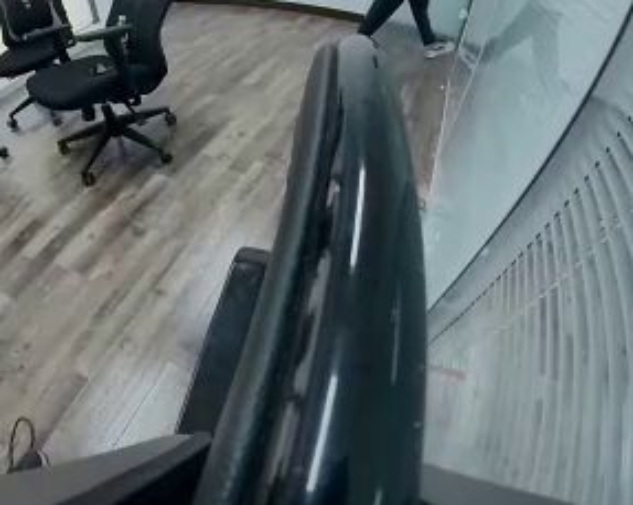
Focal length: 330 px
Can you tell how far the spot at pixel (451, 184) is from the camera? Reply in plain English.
Close to 124 centimeters.

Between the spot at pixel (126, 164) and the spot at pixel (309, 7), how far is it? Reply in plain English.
The distance is about 306 centimeters.

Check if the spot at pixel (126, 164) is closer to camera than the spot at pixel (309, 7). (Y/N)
Y.

